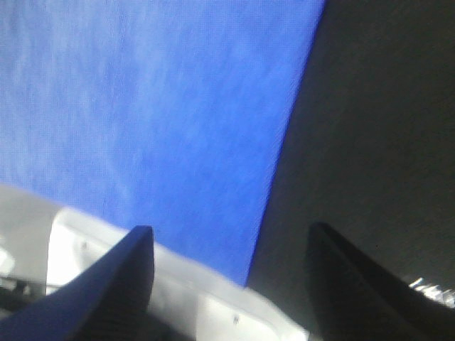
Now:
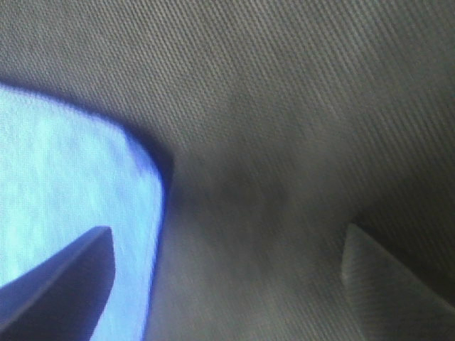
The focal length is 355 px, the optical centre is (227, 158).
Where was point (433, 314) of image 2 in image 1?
on the gripper
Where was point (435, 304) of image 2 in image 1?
on the gripper
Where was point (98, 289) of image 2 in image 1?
on the gripper
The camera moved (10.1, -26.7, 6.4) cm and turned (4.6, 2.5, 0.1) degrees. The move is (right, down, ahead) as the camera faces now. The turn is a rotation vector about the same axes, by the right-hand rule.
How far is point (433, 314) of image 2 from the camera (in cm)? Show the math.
Same point in image 1: it moves with the camera, so can't triangulate
Depth ≈ 7.4 cm
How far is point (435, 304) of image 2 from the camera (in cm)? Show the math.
Same point in image 1: it moves with the camera, so can't triangulate
Depth ≈ 7.3 cm
